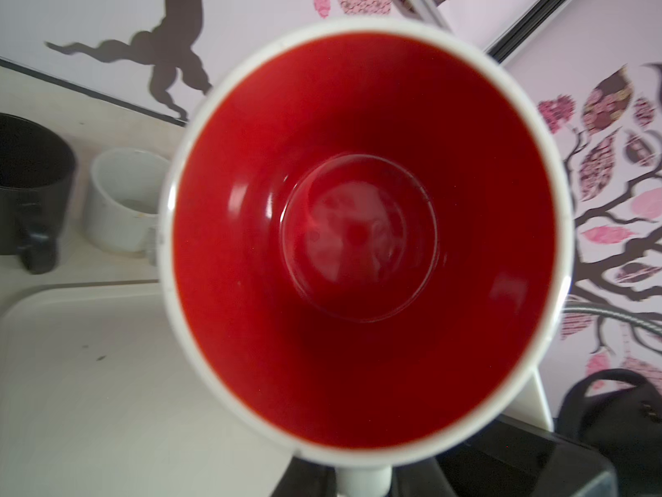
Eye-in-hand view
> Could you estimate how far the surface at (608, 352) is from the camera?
Roughly 516 mm from the viewpoint.
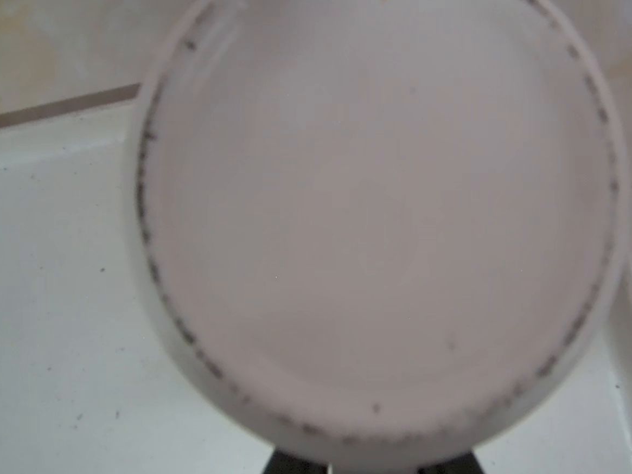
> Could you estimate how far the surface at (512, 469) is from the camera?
Roughly 128 mm from the viewpoint.
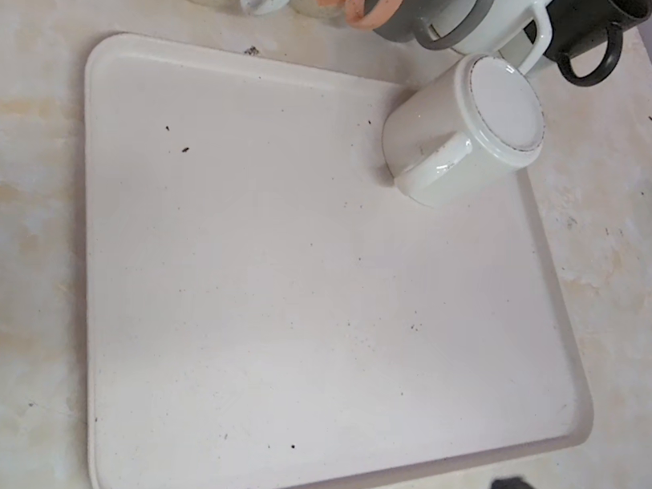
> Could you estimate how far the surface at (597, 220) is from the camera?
Roughly 568 mm from the viewpoint.
